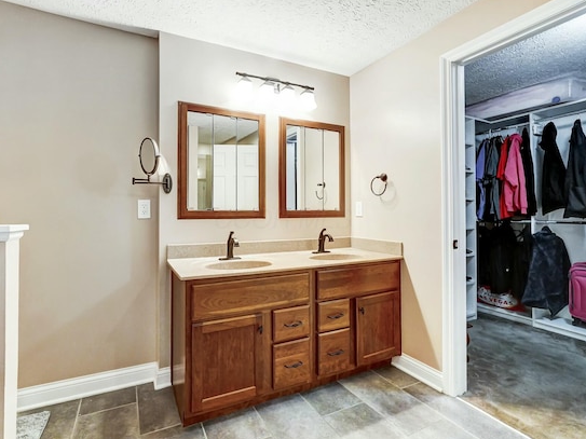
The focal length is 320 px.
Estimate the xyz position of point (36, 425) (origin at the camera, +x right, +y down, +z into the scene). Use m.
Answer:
(-1.36, 1.09, 1.65)

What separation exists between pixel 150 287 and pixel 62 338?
56cm

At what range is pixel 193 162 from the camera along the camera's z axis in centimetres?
216

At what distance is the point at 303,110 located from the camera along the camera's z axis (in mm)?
2564

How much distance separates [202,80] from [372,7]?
3.84ft

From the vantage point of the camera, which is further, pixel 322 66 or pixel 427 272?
pixel 322 66

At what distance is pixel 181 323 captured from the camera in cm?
169

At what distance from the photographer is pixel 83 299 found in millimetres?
1954

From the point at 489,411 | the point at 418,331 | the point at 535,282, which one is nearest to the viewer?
the point at 489,411

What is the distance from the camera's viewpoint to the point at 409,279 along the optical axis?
2.27m

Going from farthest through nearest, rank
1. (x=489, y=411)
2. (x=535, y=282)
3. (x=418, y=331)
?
1. (x=535, y=282)
2. (x=418, y=331)
3. (x=489, y=411)

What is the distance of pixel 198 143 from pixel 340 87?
1.35 m

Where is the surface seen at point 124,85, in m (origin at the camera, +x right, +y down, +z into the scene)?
(-1.11, -0.88, 2.06)

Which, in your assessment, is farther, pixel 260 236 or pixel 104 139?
pixel 260 236

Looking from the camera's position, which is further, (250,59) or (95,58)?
(250,59)

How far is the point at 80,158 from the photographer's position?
6.35 ft

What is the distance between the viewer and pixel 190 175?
2.15m

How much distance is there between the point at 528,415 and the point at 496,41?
2028 mm

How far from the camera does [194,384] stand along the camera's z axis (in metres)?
1.62

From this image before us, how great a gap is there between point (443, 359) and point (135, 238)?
2.11m

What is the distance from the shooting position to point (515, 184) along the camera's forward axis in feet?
10.3

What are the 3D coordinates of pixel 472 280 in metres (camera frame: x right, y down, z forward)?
(1.82, 0.62, 3.32)

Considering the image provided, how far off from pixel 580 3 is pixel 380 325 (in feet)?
6.43
